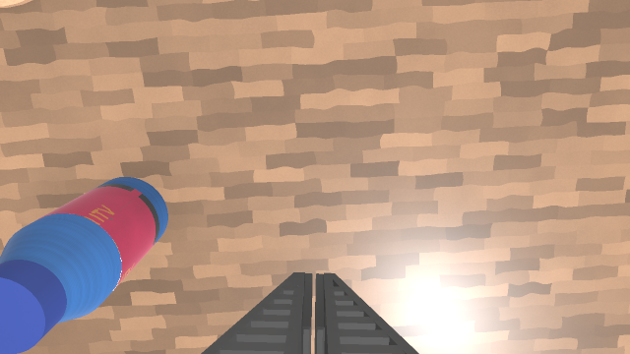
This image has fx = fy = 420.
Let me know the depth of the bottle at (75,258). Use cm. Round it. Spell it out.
Sixteen centimetres
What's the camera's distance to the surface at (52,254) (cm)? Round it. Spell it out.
Sixteen centimetres
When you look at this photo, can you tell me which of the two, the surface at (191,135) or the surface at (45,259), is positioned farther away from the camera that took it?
The surface at (191,135)
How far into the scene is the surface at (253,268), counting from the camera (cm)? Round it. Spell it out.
Twenty-five centimetres
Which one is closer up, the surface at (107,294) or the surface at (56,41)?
The surface at (107,294)
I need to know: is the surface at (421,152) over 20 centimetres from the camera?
Yes
